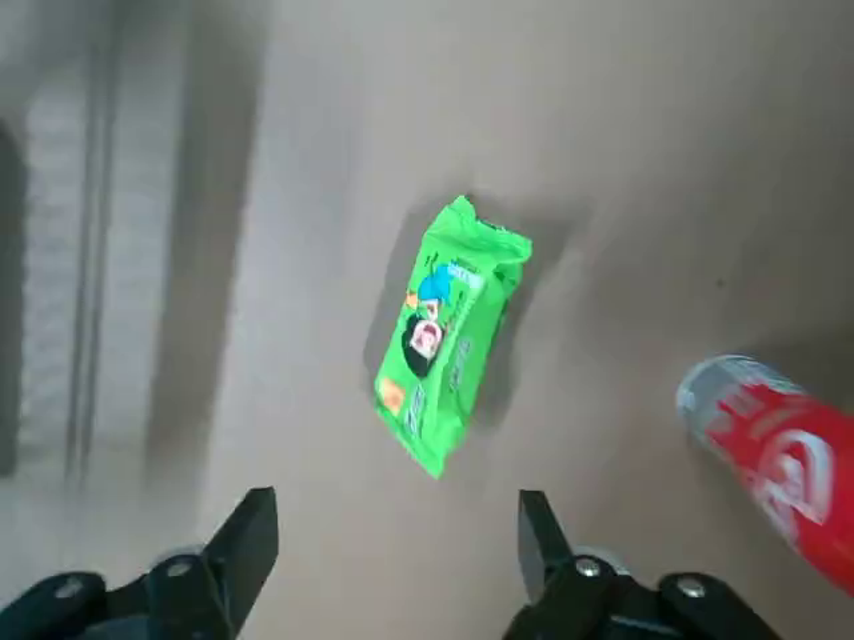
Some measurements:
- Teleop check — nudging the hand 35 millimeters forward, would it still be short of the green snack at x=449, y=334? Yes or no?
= yes
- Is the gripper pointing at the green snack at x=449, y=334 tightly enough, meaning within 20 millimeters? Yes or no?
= no
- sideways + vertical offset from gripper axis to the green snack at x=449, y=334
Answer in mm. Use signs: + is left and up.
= (-17, 40)
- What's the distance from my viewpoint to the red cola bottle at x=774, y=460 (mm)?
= 201
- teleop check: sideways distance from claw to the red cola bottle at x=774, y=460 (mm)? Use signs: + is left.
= -144
